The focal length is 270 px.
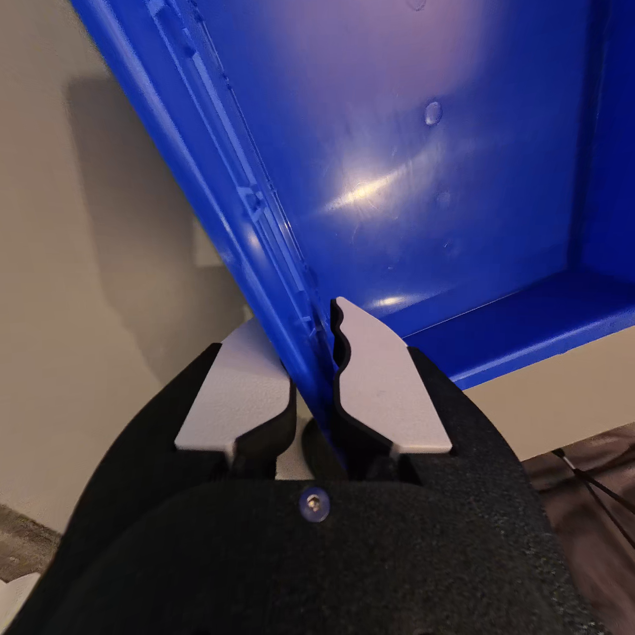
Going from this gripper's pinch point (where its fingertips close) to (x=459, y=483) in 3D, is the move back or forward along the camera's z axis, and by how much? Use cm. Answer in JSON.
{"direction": "back", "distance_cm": 8.8}

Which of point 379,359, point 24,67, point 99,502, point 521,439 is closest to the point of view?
point 99,502

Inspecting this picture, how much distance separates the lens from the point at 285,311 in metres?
0.084

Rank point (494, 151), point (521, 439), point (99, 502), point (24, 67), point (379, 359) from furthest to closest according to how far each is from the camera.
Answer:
point (521, 439), point (494, 151), point (24, 67), point (379, 359), point (99, 502)

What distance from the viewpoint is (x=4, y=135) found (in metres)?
0.120

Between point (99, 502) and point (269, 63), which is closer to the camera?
point (99, 502)

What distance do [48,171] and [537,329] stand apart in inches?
11.29

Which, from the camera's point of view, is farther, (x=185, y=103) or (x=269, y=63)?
(x=269, y=63)

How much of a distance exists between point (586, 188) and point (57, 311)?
338 mm

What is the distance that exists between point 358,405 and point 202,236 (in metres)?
0.130

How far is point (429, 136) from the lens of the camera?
14.4 cm

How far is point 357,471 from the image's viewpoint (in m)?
0.089

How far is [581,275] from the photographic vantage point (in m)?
0.190

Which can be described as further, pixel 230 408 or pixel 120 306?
pixel 120 306

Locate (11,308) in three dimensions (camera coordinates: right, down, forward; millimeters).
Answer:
(-178, -5, 155)

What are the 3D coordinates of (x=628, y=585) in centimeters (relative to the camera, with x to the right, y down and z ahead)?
(33.0, 28.4, 28.3)

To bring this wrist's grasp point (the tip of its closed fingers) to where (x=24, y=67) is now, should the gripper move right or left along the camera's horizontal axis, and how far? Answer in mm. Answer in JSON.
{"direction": "left", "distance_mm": 122}

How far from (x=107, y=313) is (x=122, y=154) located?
9.1 cm

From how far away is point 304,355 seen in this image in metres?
0.089

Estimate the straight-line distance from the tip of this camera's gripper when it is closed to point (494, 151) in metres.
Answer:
0.135

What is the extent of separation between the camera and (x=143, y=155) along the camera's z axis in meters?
0.131

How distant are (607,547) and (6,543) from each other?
93.18 inches

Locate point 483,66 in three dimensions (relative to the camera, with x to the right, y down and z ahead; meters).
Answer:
(0.083, -0.126, 0.134)

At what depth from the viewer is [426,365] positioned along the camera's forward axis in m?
0.087

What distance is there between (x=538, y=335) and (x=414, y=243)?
0.098 meters

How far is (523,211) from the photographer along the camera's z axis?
172 mm

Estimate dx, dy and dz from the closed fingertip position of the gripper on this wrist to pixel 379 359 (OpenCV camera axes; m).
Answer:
(0.022, 0.022, -0.055)
